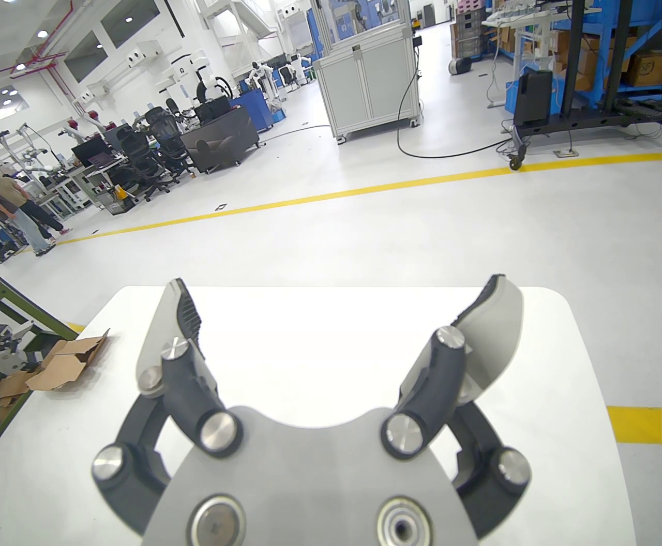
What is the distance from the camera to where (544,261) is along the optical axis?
1005 mm

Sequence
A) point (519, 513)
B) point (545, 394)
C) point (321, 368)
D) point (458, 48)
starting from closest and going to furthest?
1. point (519, 513)
2. point (545, 394)
3. point (321, 368)
4. point (458, 48)

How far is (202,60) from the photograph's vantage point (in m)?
2.65

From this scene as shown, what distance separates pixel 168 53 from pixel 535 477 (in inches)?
334.25

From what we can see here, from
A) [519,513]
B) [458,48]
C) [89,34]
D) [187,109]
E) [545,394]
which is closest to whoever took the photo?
[519,513]

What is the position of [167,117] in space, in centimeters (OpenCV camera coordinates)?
(-214.8, -199.8, 328.0)

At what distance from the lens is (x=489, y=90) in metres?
2.77

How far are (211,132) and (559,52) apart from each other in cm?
341.9

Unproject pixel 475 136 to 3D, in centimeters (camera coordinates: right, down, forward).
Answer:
(130.3, -107.8, 203.9)

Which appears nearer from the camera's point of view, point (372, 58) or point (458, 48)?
point (372, 58)

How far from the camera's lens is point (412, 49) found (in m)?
1.91

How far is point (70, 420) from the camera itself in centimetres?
41.9

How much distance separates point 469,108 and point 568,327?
3.13 m

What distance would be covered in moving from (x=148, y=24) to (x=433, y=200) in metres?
7.99

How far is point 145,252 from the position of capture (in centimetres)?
241.8

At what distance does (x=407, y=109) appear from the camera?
2.22m

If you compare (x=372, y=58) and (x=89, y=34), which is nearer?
(x=372, y=58)

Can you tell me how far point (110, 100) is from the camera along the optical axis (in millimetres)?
5888

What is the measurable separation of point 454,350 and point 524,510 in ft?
0.86

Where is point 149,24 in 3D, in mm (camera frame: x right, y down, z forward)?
(-4080, -5597, 5237)

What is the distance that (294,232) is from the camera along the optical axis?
5.960 ft

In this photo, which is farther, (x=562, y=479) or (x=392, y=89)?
(x=392, y=89)

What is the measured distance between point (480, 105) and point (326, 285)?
8.879 feet
